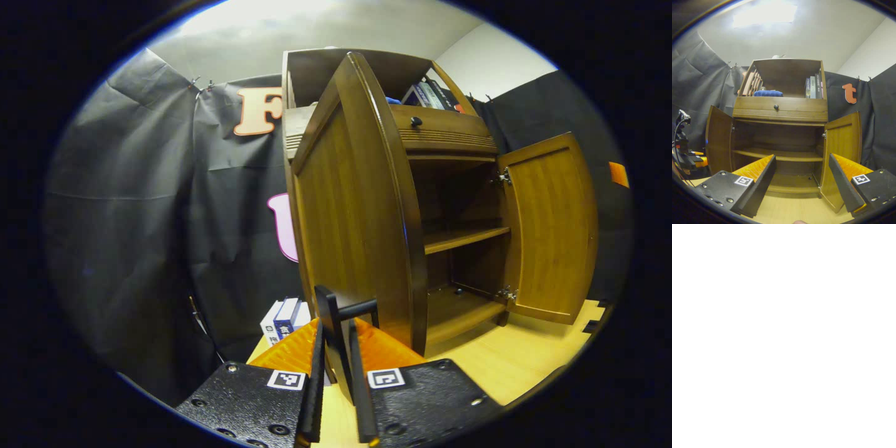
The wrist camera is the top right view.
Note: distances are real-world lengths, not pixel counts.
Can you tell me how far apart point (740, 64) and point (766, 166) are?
122.31 inches

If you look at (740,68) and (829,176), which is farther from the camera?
(740,68)

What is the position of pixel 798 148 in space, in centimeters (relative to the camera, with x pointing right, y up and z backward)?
(11.5, -35.9, -79.7)

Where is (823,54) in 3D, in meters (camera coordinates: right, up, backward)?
(0.936, 1.691, -2.028)

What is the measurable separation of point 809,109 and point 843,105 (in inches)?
26.59

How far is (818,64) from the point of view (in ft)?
2.251

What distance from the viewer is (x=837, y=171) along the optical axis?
9.0 centimetres

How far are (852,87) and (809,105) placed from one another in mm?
921

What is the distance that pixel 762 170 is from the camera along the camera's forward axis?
0.103 m

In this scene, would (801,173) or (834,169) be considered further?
(801,173)

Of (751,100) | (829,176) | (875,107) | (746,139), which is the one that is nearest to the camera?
(829,176)

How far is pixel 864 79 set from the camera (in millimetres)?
1119

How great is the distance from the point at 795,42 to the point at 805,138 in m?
2.266

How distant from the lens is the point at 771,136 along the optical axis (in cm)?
83.3

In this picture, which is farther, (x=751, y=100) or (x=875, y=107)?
(x=875, y=107)

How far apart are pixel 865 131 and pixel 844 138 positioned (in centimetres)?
91.8

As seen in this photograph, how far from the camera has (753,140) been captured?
79.6cm

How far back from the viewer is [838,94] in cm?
98.6

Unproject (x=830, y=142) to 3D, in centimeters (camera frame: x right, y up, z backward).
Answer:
(21.3, -16.5, -40.5)

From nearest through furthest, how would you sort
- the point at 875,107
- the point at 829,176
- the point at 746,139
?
the point at 829,176 → the point at 746,139 → the point at 875,107

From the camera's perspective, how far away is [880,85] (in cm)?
76.7

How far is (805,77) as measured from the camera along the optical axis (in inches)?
35.47

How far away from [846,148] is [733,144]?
555mm
